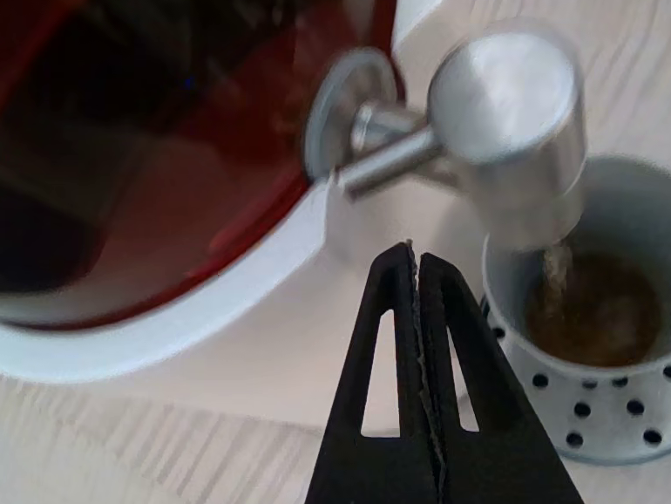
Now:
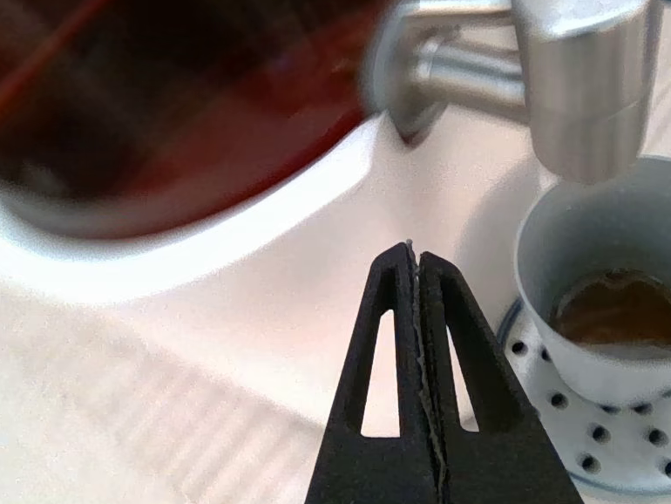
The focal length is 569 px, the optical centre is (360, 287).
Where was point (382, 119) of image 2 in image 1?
[329, 185]
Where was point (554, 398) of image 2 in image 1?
[535, 379]
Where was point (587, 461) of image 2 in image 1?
[571, 437]
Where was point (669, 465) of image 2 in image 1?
[647, 433]
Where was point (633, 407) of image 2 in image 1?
[611, 382]
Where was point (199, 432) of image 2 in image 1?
[195, 439]
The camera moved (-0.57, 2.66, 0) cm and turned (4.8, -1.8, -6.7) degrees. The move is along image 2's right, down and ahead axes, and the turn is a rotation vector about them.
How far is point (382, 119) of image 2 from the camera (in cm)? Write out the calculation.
Match in image 1: (329, 185)
Lens distortion: small
With the camera's turn undone = (329, 185) rotated by (-4.8, 1.8, 6.7) degrees = (356, 232)
Shift in y = 232 - 119 = 113 px
Pixels from centre = 232 - 287 = -55 px
Depth = (focal length * move down - pixels from centre * move ahead) / shift = (569 * 2.66 - (-55) * 0) / 113 = (1513.54 - 0) / 113 = 1513.54 / 113 = 13.4 cm
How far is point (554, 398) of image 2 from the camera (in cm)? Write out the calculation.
Match in image 1: (535, 379)
Lens distortion: small
With the camera's turn undone = (535, 379) rotated by (-4.8, 1.8, 6.7) degrees = (543, 451)
Shift in y = 451 - 398 = 53 px
Pixels from centre = 451 - 287 = 164 px
Depth = (focal length * move down - pixels from centre * move ahead) / shift = (569 * 2.66 - 164 * 0) / 53 = (1513.54 - 0) / 53 = 1513.54 / 53 = 28.6 cm
